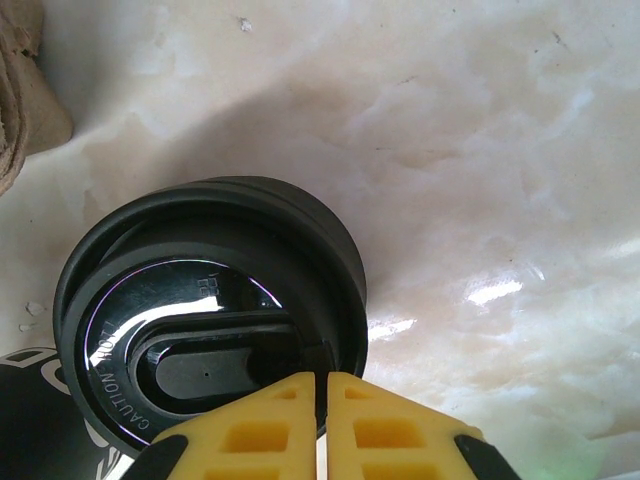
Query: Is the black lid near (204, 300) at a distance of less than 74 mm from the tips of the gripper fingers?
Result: Yes.
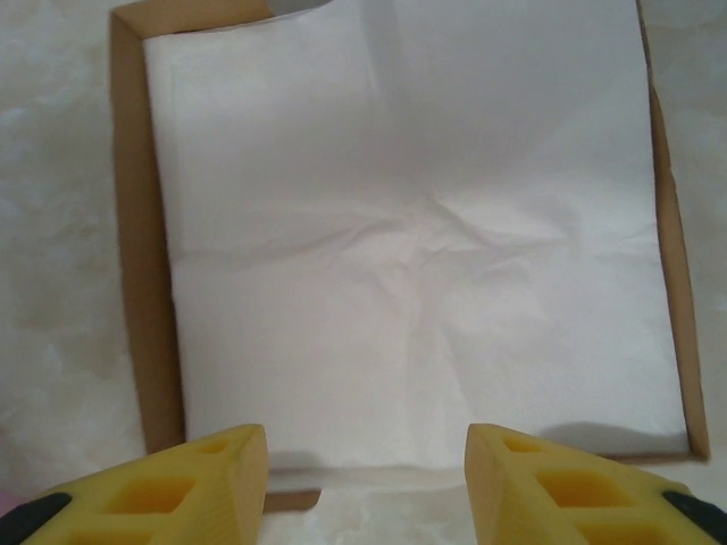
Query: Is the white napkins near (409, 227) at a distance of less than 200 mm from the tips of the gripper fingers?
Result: Yes.
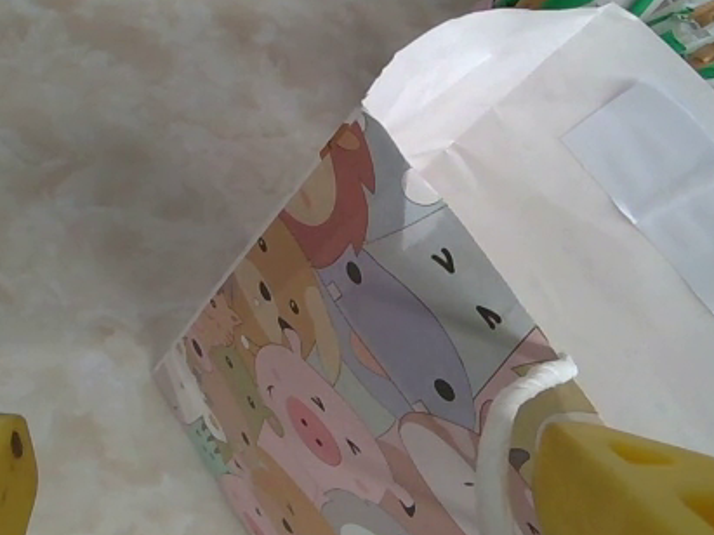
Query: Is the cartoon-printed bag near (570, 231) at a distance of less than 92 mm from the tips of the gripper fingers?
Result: No.
